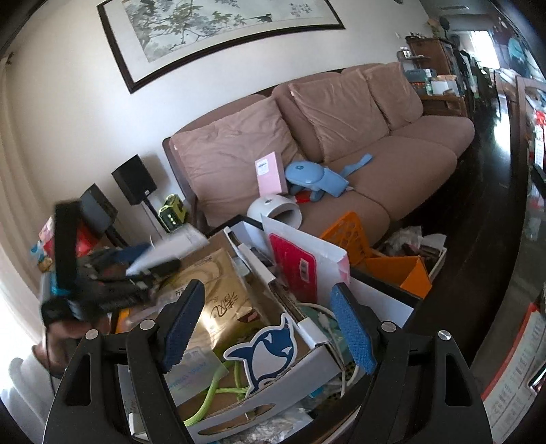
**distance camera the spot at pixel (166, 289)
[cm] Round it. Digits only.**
18

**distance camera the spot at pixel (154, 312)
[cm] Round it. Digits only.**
16

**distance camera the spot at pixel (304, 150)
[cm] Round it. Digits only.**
103

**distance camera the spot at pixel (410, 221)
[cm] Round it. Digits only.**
78

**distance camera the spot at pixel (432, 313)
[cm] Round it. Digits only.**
51

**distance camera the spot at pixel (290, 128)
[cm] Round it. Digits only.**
100

